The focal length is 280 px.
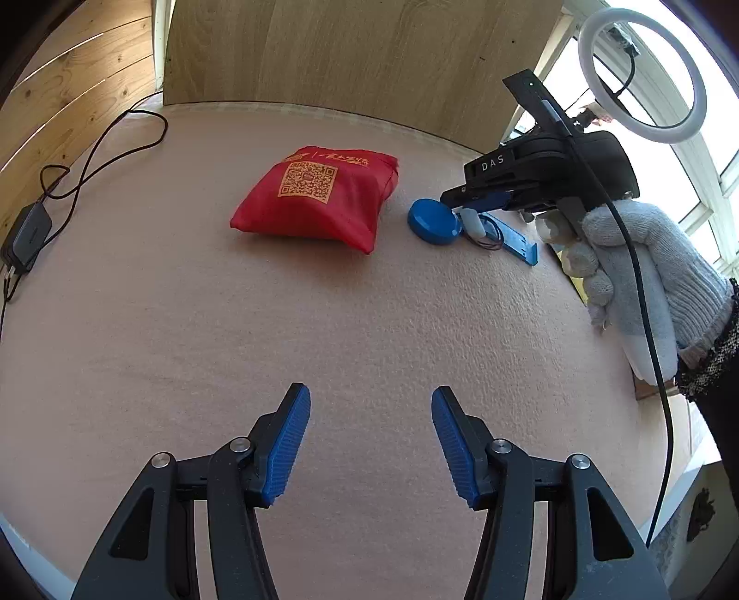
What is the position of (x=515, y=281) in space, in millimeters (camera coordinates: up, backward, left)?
(33, -252, -141)

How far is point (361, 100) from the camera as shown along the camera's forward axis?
32.2 cm

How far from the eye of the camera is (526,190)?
7.98 inches

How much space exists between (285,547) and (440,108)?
50.6 cm

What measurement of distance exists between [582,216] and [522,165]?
0.058 meters

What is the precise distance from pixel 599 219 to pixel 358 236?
163mm

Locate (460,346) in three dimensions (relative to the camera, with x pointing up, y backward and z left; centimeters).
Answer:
(-2.3, -20.1, -6.5)

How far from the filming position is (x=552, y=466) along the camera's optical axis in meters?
0.067

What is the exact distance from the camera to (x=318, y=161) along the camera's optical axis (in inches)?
7.22

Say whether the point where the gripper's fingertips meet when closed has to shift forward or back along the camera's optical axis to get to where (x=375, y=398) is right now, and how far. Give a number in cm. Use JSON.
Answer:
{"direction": "forward", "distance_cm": 3.7}

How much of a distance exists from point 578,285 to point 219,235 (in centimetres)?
38.1

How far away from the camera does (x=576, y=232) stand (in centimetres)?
16.2

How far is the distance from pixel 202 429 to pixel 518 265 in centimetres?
30.6

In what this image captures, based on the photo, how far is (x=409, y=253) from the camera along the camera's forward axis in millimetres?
229

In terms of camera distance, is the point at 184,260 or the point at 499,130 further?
the point at 499,130

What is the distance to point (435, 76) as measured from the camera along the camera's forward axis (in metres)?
0.288

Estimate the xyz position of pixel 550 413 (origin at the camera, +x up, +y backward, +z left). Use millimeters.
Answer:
(-83, -195, -152)

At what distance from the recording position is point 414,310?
0.204 meters

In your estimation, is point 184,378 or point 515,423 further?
point 515,423

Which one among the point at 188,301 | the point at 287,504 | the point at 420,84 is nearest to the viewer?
the point at 287,504

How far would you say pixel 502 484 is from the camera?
62 mm

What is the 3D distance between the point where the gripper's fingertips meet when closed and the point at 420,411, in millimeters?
57

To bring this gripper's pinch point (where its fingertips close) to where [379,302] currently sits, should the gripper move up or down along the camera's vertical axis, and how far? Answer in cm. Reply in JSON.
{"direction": "up", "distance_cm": 4.4}

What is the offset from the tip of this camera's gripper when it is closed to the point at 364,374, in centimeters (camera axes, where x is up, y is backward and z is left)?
(-0.2, -4.3, 0.4)

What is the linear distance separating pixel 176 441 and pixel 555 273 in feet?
1.259

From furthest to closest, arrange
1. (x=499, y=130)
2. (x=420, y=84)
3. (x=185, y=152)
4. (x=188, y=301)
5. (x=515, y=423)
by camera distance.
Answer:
(x=499, y=130), (x=420, y=84), (x=185, y=152), (x=515, y=423), (x=188, y=301)
